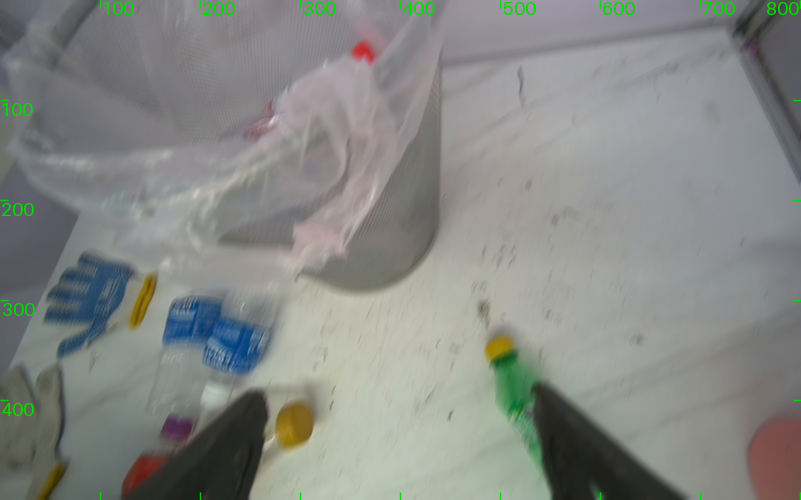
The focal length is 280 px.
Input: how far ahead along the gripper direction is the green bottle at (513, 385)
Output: about 11.9 cm
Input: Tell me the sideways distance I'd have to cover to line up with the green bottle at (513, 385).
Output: right 11.4 cm
